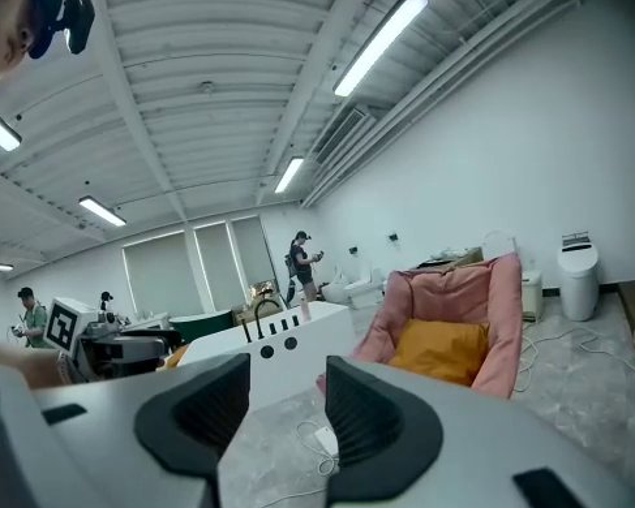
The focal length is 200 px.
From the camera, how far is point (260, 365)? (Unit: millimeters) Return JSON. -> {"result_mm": 1349}
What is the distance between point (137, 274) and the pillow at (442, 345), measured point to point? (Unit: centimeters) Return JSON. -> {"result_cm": 521.5}
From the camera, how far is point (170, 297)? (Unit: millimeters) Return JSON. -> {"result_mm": 3591}
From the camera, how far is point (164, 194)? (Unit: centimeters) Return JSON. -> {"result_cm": 256.3}
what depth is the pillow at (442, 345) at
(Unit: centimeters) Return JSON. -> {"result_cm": 61.7}
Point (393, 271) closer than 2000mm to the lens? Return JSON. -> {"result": true}
